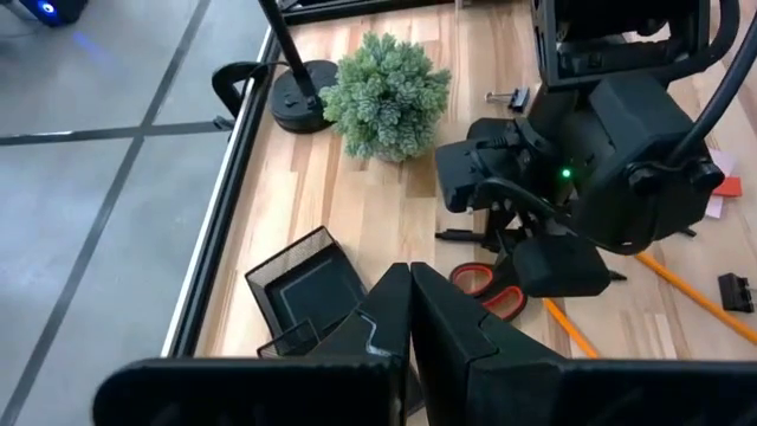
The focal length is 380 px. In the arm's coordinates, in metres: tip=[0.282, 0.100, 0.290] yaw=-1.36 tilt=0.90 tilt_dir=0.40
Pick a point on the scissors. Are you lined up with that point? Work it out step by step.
Scissors: at (495, 291)
Going straight down, the gripper lands at: (465, 392)
Gap right in the image ~ 0.040 m
Gap up in the image ~ 0.096 m
Image right, in the arm's axes = (cos(yaw), sin(yaw)) = (cos(-1.36), sin(-1.36)) = (0.209, -0.978)
Image up, in the arm's axes = (-sin(yaw), cos(yaw)) = (0.978, 0.209)
Move = gap right * image right + gap up * image up = 0.040 * (0.209, -0.978) + 0.096 * (0.978, 0.209) = (0.102, -0.019) m
Target = tip + move = (0.282, 0.100) + (0.102, -0.019) = (0.384, 0.081) m
Distance to move = sqrt(0.102**2 + (-0.019)**2) = 0.104 m
Lined up (within 0.02 m)? 0.104 >= 0.02, so no
